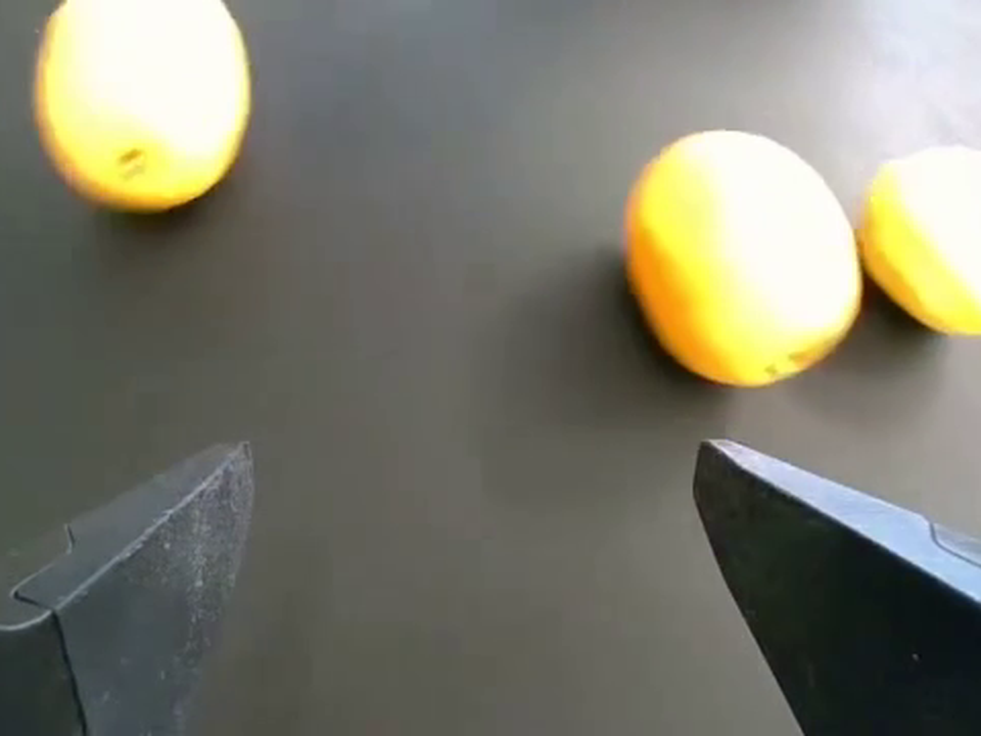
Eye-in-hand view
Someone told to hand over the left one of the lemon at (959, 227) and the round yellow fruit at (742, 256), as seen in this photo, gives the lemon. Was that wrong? yes
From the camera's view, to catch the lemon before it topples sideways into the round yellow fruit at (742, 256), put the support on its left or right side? left
